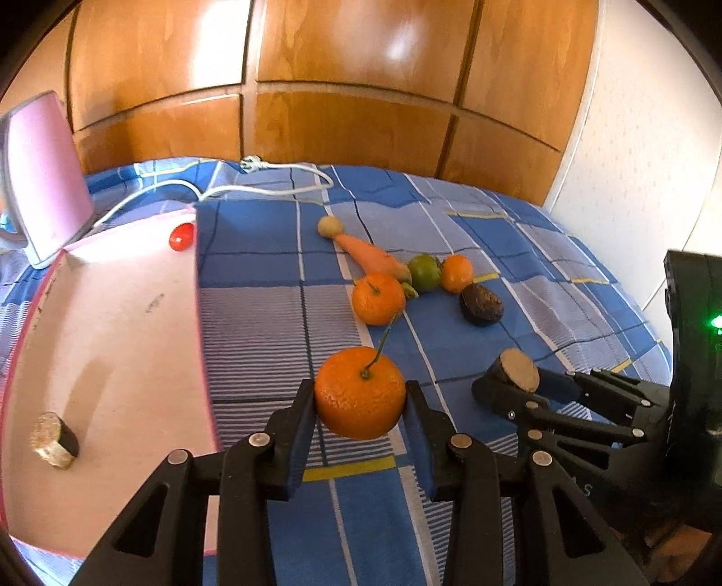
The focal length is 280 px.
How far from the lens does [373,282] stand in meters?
0.19

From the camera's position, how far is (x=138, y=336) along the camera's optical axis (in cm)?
15.6

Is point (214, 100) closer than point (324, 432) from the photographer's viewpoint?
No

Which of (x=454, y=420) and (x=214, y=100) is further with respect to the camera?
(x=214, y=100)

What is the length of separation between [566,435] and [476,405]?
0.08 metres

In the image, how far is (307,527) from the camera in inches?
4.05

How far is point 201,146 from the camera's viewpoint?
1.173 ft

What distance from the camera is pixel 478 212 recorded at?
40.8 centimetres

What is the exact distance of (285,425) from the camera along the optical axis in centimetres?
8.5

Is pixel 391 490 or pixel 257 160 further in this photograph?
pixel 257 160

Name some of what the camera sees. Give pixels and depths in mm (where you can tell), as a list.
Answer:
- white cable (269, 191)
- pink kettle (43, 180)
- carrot (370, 255): 238 mm
- red tomato (181, 236): 217 mm
- green fruit (425, 271): 229 mm
- green stem (381, 345)

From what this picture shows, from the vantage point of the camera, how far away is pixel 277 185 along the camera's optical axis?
13.17 inches

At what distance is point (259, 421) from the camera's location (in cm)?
13.9

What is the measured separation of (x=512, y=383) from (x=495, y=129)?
1.871 feet

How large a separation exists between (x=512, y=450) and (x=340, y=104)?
0.52 meters

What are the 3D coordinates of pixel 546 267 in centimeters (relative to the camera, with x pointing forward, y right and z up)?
(33.2, 27.2, 6.8)

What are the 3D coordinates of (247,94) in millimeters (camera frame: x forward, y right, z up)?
(321, -181, 359)

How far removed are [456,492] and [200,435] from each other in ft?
0.43
